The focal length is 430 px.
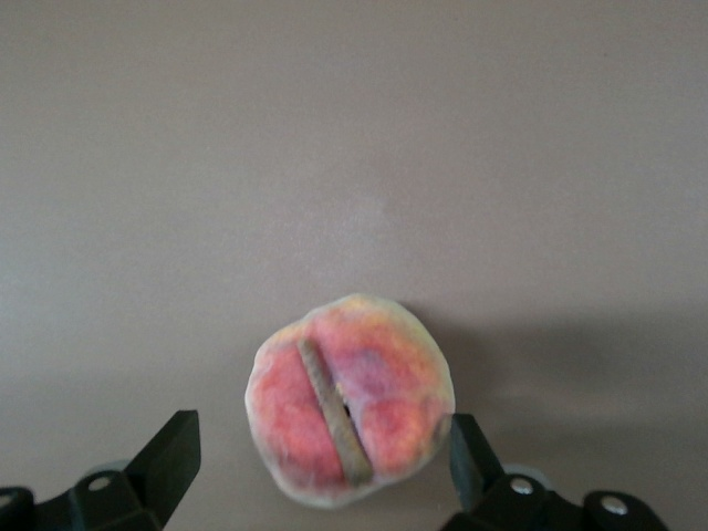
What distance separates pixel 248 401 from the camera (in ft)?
0.493

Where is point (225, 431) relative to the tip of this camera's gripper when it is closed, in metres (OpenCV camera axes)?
(-0.055, 0.022, 0.048)

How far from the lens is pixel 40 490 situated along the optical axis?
229 mm

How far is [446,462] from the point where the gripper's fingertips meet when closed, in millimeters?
65

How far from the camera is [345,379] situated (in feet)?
0.437

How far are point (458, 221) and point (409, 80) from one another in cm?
7.2

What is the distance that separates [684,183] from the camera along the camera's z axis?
7.05 inches

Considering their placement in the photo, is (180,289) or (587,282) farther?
(180,289)

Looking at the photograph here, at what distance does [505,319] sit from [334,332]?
0.292ft

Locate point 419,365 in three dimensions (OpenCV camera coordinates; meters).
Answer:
(0.020, 0.030, 0.133)

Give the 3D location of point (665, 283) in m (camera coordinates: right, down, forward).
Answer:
(0.130, 0.007, 0.179)

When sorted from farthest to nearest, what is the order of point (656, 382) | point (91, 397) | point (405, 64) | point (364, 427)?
1. point (91, 397)
2. point (405, 64)
3. point (656, 382)
4. point (364, 427)

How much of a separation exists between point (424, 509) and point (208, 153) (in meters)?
0.202

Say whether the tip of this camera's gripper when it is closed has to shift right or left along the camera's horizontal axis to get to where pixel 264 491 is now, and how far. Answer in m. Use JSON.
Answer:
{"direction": "left", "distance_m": 0.034}

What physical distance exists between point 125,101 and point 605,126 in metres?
0.242

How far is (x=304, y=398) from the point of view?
13.6cm

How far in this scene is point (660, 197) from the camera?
0.181 meters

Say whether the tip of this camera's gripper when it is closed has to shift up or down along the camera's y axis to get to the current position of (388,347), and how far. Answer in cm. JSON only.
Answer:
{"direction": "up", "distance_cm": 3.5}

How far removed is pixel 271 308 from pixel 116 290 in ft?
0.290

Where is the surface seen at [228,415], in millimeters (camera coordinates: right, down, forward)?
(-64, 74, 212)

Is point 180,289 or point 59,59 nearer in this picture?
point 180,289

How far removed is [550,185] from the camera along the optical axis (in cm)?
19.0

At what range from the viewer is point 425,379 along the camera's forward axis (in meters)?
0.131

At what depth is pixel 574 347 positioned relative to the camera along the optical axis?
184 millimetres

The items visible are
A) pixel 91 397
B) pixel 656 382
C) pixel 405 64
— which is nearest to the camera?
pixel 656 382

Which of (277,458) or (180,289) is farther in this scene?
(180,289)

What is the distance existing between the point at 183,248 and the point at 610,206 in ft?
0.669
